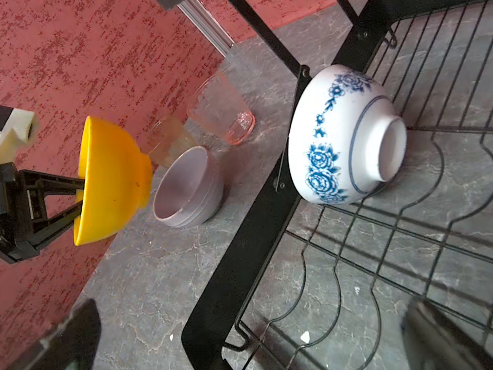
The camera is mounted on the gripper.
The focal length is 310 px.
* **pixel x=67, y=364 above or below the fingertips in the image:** below
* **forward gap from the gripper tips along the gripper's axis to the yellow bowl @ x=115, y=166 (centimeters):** 16.8
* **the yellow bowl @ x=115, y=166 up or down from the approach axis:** down
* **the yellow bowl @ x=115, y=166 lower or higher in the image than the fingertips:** higher
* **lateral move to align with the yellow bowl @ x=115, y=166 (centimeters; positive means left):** 10.9
